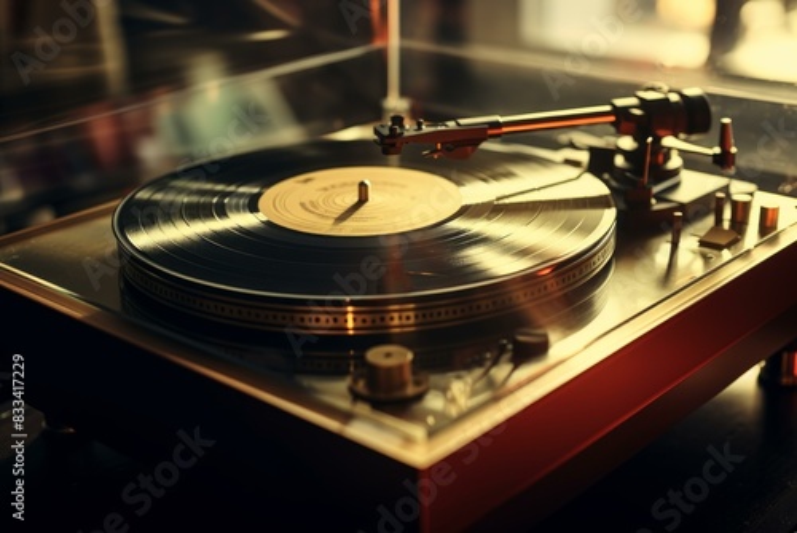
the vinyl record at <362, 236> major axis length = 0.266 meters
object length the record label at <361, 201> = 0.116 meters
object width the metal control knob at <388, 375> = 0.034 meters
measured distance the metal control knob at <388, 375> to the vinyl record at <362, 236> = 0.159 meters
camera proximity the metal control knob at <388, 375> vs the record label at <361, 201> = the metal control knob
